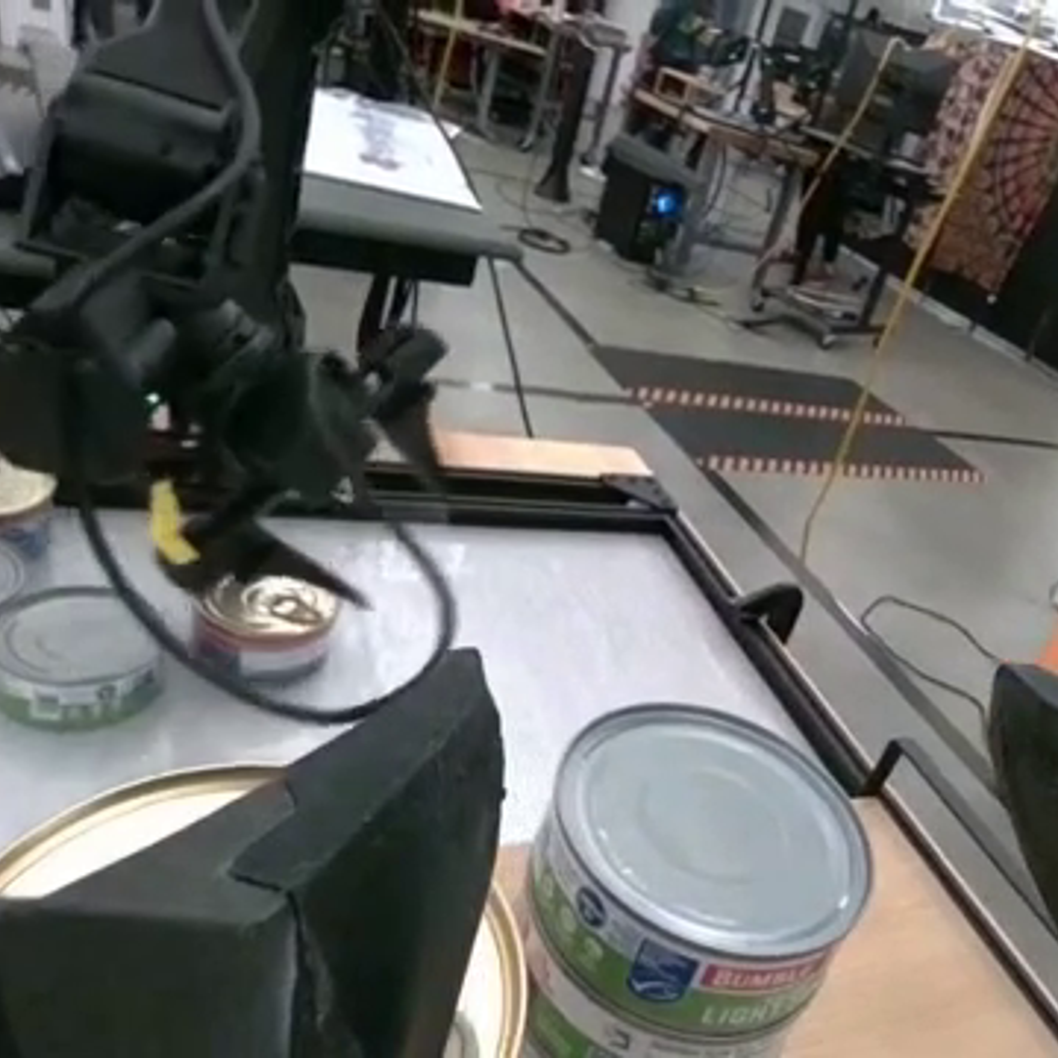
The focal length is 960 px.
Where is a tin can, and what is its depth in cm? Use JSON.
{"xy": [700, 871], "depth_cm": 23.0}
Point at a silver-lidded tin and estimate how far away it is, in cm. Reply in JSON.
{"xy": [74, 656], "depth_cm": 51.6}
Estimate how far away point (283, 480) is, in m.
0.441
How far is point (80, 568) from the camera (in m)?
0.621
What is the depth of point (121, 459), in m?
0.377
